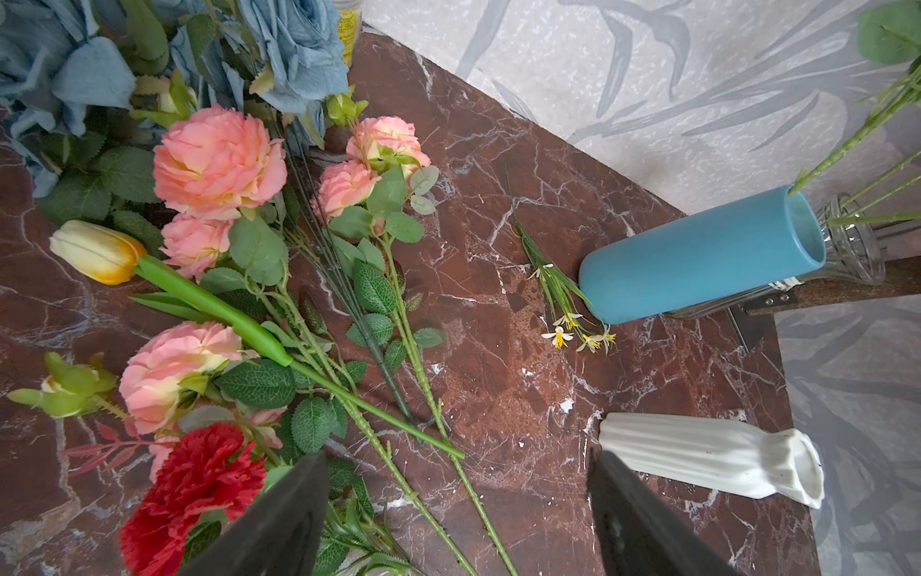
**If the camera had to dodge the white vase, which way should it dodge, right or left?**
left

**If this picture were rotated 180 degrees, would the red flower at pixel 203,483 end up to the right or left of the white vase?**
right

